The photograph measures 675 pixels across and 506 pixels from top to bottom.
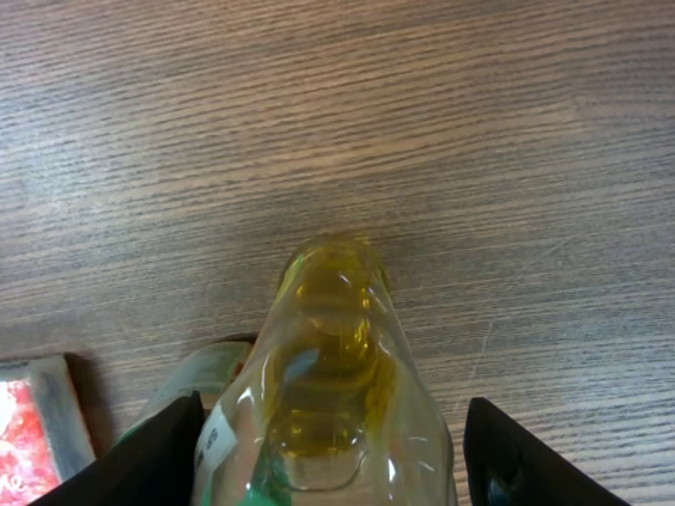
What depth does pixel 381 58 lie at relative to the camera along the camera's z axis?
6.98 inches

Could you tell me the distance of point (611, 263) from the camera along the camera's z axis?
192mm

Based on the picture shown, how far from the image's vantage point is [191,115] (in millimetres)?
183

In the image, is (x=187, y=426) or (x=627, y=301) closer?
(x=187, y=426)

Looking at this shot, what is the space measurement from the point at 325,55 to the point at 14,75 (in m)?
0.126

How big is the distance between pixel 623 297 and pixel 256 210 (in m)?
0.160

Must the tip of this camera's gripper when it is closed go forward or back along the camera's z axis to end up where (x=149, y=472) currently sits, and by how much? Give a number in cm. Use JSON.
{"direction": "back", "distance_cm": 2.6}

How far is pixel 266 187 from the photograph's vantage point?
0.616 ft

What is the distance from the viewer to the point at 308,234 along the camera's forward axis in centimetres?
19.1

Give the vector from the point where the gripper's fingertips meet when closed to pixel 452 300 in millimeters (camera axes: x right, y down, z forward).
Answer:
(50, -14, 101)

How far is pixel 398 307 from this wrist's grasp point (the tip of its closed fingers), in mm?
106

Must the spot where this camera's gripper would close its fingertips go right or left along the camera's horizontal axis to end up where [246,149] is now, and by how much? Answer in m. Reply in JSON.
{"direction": "left", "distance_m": 0.036}

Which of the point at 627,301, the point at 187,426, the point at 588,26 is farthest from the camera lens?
the point at 627,301

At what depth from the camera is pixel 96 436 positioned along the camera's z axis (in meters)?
0.212

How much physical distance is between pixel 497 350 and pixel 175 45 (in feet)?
0.604

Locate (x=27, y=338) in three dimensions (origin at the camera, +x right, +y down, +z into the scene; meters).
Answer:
(-0.140, 0.038, 0.203)

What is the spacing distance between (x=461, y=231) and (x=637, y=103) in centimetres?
8.4

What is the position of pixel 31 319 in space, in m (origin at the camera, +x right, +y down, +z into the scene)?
(-0.137, 0.030, 0.201)

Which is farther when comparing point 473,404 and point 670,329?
point 670,329

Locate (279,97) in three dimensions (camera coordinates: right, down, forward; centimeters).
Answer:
(-2.3, -6.2, 18.1)

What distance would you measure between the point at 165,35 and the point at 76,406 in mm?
165

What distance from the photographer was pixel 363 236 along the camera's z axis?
0.191 m

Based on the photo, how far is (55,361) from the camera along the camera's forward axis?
0.653 feet

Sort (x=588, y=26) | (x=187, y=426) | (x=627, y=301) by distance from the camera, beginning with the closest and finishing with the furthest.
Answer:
(x=187, y=426) < (x=588, y=26) < (x=627, y=301)

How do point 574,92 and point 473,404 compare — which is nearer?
point 473,404

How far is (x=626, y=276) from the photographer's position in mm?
193

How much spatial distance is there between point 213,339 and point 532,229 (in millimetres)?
144
